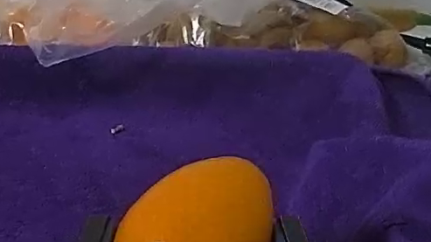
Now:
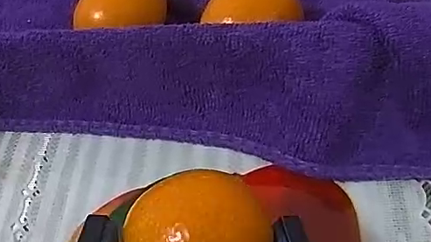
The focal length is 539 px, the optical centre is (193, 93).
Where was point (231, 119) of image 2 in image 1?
out of view
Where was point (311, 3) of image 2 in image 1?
out of view
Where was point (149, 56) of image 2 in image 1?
out of view
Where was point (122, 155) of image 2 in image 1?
out of view
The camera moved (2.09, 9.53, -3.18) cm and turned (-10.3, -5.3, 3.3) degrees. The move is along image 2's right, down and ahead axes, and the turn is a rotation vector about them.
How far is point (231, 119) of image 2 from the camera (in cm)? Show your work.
Same point in image 1: out of view, so can't triangulate
Depth: about 16.3 cm
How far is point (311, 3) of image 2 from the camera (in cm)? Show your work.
Same point in image 1: out of view, so can't triangulate
Depth: about 20.4 cm
